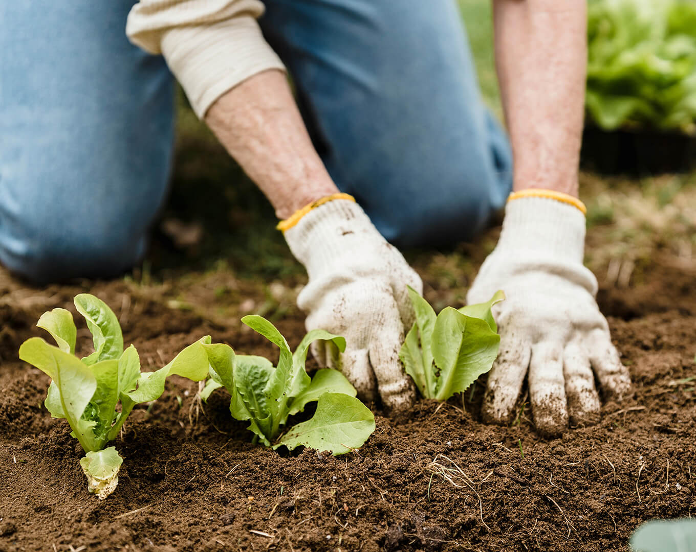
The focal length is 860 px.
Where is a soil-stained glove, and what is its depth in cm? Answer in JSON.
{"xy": [547, 318], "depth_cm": 71.7}
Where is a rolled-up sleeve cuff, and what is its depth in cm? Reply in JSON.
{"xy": [217, 57], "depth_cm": 77.7}
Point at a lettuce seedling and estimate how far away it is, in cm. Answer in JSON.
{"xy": [99, 382], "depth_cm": 62.2}
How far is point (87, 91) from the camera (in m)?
0.941
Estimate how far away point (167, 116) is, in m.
1.020
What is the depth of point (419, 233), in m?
1.087
